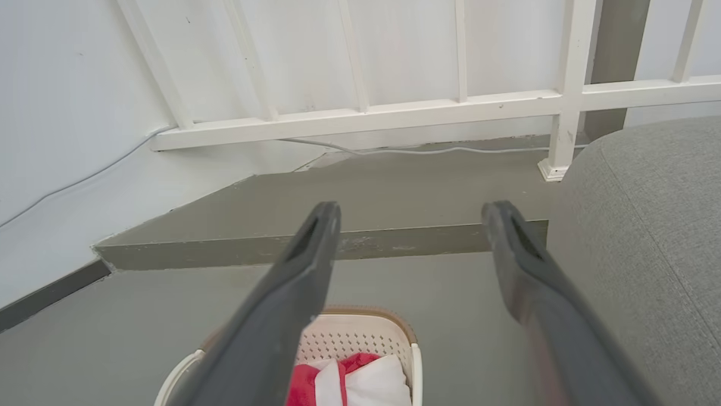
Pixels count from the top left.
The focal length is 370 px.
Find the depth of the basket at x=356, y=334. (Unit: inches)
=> 20.4
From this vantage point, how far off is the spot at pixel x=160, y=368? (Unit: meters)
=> 0.667
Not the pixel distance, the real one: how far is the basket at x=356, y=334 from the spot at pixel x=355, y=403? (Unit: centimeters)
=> 8.2
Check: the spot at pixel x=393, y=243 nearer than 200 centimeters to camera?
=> Yes.
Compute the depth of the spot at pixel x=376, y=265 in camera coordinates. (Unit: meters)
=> 0.744
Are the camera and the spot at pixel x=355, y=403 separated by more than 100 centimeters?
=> No.
